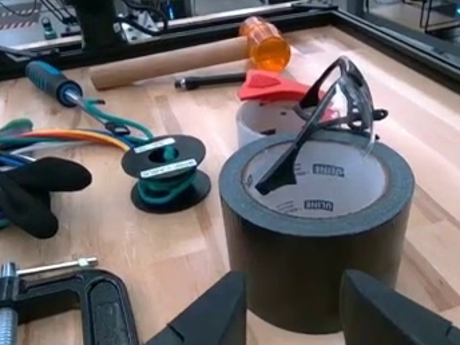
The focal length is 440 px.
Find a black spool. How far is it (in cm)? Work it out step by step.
Position in the image: (162, 162)
Opposite edges: (159, 138), (177, 211)
Apparent span = sqrt((177 - 159)^2 + (211 - 138)^2) = 75 px
True span ≈ 6.5 cm
Depth = focal length * true span / apparent span = 440 * 6.5 / 75 = 38.1 cm
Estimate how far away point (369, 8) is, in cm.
203.6
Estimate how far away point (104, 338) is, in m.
0.237
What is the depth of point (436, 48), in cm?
169.0
